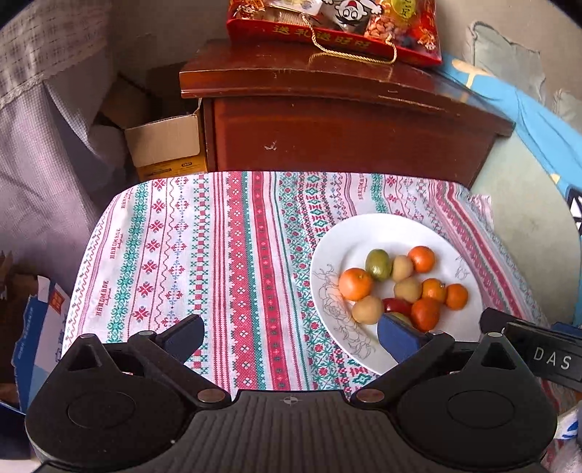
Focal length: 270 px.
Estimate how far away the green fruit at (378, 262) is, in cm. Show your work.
True span: about 3.1 cm
Opposite edges: (375, 279), (382, 249)
Apparent span = sqrt((382 - 375)^2 + (279 - 249)^2) = 31 px
Distance from the camera = focal length * true span / apparent span = 270 * 3.1 / 31 = 27.0 cm
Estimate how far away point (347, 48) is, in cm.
39.0
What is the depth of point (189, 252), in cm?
28.0
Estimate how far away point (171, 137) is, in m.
0.375
